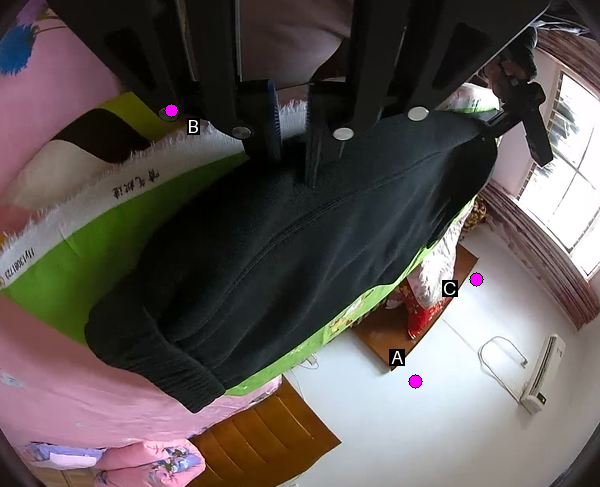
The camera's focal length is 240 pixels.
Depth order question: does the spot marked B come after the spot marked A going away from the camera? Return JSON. {"estimate": false}
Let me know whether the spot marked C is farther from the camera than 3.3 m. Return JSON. {"estimate": false}
